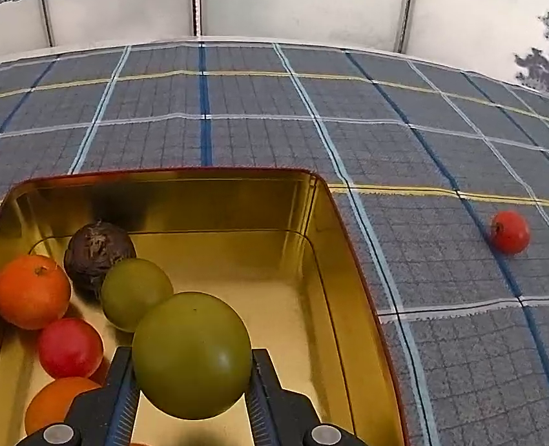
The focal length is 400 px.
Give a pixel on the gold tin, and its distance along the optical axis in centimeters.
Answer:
(356, 283), 16.9 centimeters

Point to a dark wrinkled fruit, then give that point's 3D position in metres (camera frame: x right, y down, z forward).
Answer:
(99, 254), at (-0.088, 0.015, 0.186)

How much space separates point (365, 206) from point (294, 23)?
71.6cm

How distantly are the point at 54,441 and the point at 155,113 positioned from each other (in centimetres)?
33.0

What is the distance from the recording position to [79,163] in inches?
11.14

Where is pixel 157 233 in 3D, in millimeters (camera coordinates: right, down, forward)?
(-70, 6, 232)

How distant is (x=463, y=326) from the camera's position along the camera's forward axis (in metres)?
0.214

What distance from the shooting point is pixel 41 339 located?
0.145m

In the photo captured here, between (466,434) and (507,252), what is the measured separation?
145 millimetres

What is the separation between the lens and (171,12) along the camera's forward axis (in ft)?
2.670

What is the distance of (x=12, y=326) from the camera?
0.558ft

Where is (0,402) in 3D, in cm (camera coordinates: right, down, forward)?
(-12.6, 8.5, 14.0)

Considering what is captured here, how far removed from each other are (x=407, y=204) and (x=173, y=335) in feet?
0.768

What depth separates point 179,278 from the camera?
0.213 m

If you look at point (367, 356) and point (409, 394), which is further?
point (409, 394)

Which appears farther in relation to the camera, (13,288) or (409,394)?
(409,394)

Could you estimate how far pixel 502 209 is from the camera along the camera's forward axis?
30.7cm

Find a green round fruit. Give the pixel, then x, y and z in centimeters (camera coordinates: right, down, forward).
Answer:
(191,354), at (-2.0, 3.3, 9.3)

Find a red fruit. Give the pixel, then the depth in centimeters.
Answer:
(71, 348), 14.5 centimeters

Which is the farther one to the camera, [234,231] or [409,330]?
[234,231]

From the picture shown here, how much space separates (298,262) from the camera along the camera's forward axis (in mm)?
233
